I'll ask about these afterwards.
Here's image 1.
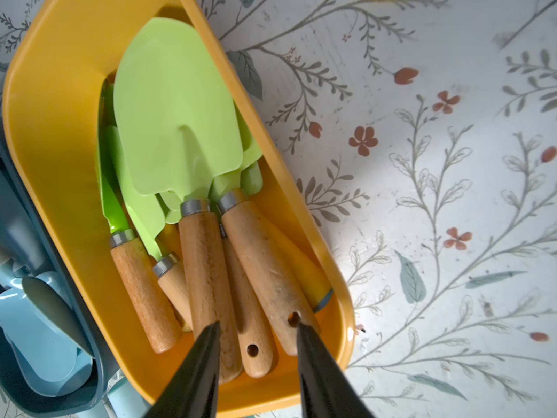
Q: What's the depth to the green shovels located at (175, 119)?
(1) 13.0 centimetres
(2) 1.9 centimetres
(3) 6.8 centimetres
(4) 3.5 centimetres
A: (1)
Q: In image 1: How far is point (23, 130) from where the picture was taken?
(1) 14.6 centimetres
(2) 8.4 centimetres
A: (1)
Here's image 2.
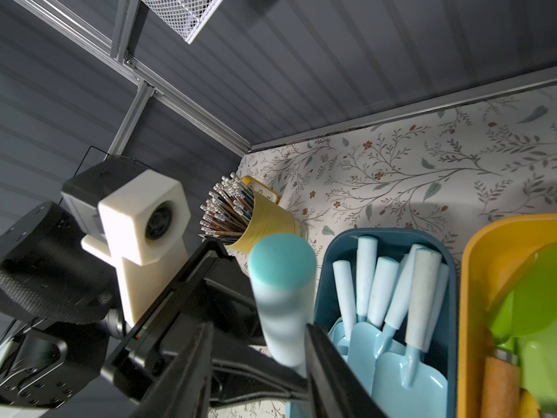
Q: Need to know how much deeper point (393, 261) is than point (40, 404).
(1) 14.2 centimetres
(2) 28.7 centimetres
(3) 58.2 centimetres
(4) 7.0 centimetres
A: (1)
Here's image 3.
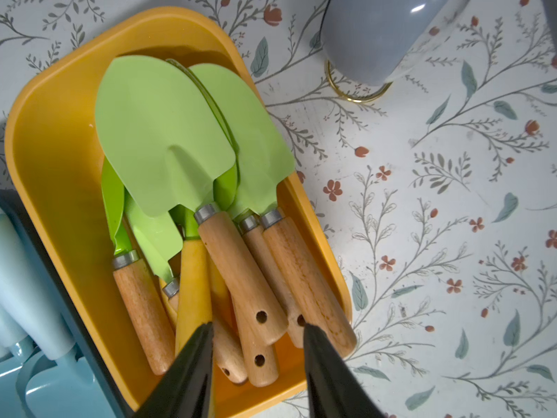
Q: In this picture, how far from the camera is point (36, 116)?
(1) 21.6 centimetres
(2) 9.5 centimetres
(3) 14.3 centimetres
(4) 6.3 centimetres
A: (3)
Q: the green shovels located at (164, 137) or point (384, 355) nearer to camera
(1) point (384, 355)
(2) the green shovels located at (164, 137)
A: (2)
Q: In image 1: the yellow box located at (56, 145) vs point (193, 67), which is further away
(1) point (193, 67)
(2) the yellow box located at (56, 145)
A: (2)
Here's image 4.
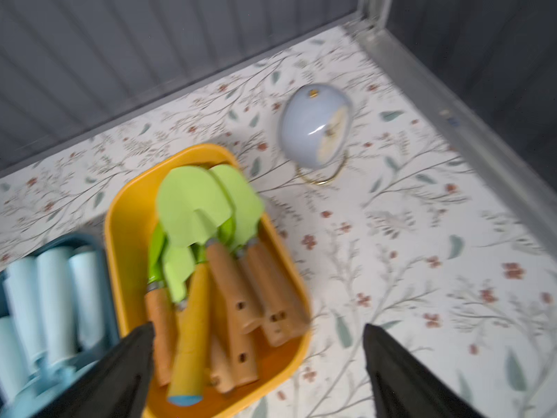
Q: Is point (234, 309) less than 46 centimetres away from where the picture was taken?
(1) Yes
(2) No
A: (1)
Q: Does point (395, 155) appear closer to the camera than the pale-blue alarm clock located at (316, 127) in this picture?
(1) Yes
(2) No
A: (2)
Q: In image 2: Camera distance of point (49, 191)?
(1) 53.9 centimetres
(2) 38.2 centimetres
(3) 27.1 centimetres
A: (1)
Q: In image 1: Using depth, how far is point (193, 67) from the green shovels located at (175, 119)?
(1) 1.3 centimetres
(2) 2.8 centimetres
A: (2)
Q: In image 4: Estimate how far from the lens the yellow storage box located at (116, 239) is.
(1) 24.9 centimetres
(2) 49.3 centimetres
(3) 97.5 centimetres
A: (1)
